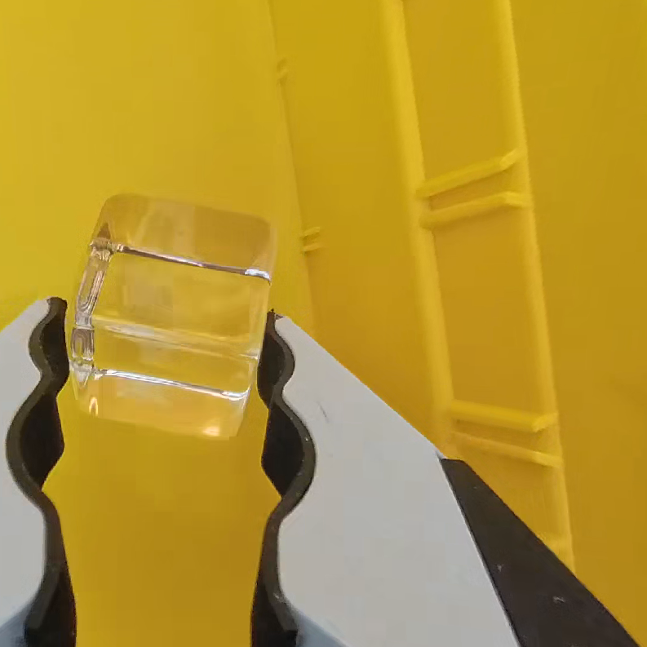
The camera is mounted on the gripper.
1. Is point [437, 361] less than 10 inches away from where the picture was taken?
yes
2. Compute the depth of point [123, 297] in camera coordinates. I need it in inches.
roughly 4.6 inches
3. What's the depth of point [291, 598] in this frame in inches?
roughly 2.8 inches
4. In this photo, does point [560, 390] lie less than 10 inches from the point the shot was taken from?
yes
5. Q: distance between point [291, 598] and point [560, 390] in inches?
roughly 2.8 inches
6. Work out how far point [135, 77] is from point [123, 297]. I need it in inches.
roughly 3.2 inches
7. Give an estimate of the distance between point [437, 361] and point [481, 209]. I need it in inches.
roughly 1.3 inches
